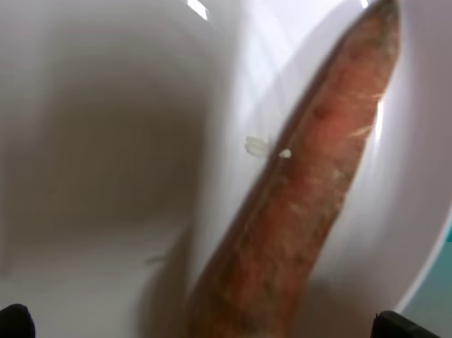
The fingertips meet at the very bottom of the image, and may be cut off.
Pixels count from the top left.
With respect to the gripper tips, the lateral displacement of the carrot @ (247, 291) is 1.2 centimeters right.
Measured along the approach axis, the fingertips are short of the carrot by 0.7 centimeters.
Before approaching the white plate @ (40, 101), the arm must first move 4.2 centimeters left and 5.0 centimeters up.
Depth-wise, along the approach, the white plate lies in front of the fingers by 2.9 centimeters.
